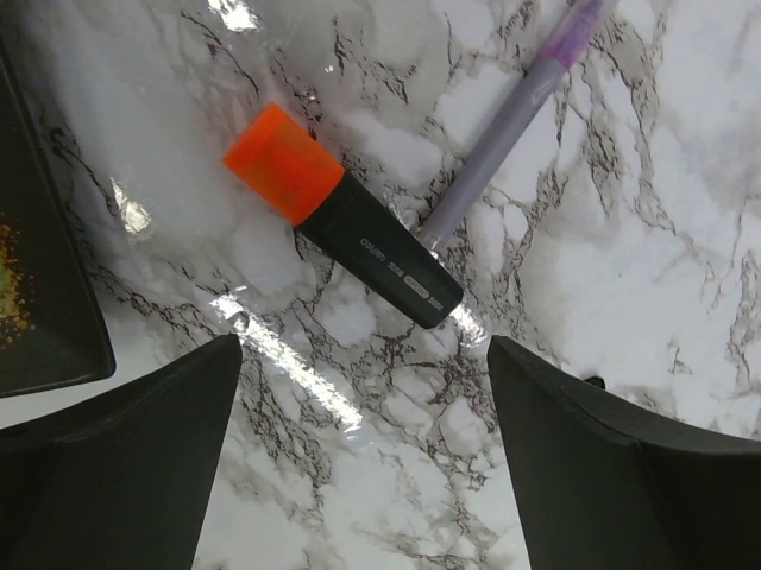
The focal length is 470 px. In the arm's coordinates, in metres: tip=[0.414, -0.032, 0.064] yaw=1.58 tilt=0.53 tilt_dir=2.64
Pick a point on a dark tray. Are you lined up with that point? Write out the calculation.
Dark tray: at (54, 337)
Spot straight below the gripper: (336, 292)
Offset right in the picture ≈ -0.098 m
Offset up in the picture ≈ 0.002 m
Picture right, in the arm's axes = (cos(yaw), sin(yaw)) = (cos(1.58), sin(1.58)) = (-0.009, 1.000)
Picture up, in the arm's axes = (-sin(yaw), cos(yaw)) = (-1.000, -0.009)
Move = offset right × picture right + offset up × picture up = -0.098 × (-0.009, 1.000) + 0.002 × (-1.000, -0.009) = (-0.001, -0.098) m
New position = tip + move = (0.414, -0.032) + (-0.001, -0.098) = (0.413, -0.130) m
Length of the move = √((-0.001)² + (-0.098)²) = 0.098 m
Lined up (within 0.02 m)? 0.098 ≥ 0.02, so no
